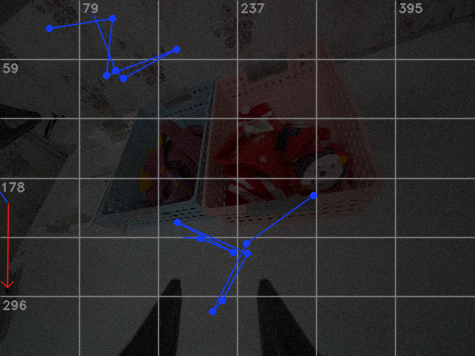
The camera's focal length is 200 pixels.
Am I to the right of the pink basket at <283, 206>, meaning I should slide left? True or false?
false
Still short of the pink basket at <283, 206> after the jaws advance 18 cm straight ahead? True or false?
false
